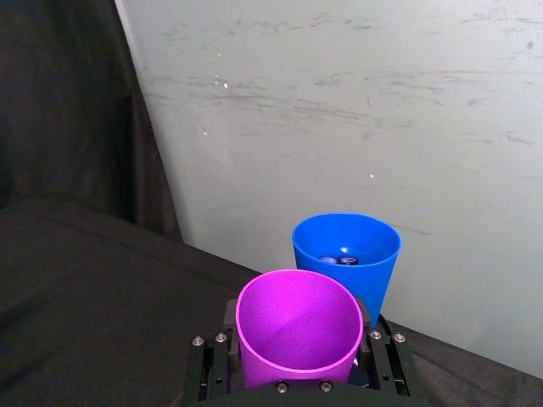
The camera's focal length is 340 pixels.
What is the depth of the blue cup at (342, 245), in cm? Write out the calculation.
Physical size ~ 6.6 cm
Opposite edges: (307, 218), (388, 281)
Size in the image = sqrt((388 - 307)**2 + (281 - 218)**2) = 103 px
Distance from the camera = focal length * physical size / size in the image = 340 * 6.6 / 103 = 21.8 cm
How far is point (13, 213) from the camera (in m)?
0.644
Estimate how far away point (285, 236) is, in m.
0.789
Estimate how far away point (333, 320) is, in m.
0.155
